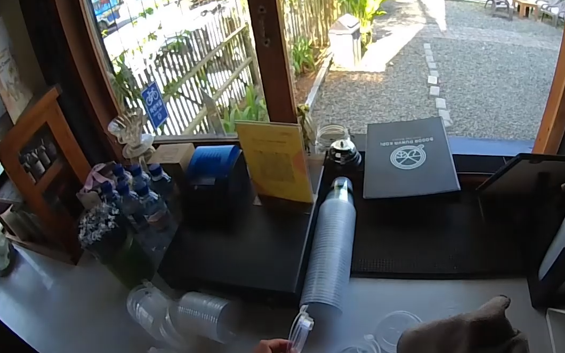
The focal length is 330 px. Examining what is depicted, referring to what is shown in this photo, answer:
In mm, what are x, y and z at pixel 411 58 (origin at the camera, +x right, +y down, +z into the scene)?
(1736, -1673, 4101)

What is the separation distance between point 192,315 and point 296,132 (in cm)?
42.3

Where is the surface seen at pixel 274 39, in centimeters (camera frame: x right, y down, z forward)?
(-3.1, -33.9, 77.0)

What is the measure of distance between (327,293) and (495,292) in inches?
14.92

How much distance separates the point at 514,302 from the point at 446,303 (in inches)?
6.50

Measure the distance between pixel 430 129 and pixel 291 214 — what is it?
19.07 inches

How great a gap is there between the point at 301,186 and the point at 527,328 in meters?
0.609

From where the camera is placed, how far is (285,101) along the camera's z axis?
0.879m

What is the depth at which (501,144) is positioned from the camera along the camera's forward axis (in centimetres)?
91.1

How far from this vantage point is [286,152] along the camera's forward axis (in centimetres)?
68.3

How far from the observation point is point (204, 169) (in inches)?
30.90

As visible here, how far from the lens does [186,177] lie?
797mm

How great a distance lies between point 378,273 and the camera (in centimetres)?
70.9

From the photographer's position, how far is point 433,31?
15.950 feet

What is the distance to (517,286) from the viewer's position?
0.572 m

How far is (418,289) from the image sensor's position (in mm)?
649

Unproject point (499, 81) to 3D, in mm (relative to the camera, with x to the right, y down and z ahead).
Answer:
(2650, -1229, 3330)
